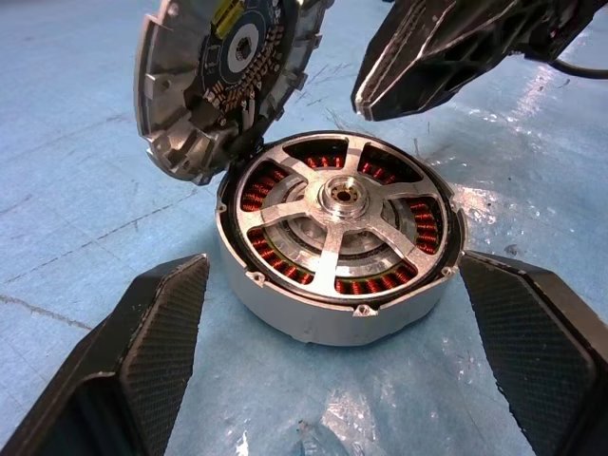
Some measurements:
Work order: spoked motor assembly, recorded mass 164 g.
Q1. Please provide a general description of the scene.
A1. A round, silver-coloured motor with a spoked top and reddish windings sits on a worn blue surface between two dark gripper jaws. A grey disc with a segmented edge stands tilted behind it, and a dark, angular object extends in from the upper right.

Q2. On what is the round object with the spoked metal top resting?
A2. The round object is resting on a scuffed blue surface.

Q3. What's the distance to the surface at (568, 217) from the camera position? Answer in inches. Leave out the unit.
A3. 7.6

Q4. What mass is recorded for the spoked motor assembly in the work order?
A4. The recorded mass is 164 g.

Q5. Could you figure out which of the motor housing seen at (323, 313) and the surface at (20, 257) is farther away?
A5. surface at (20, 257)

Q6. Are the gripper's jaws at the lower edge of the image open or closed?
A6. They are open.

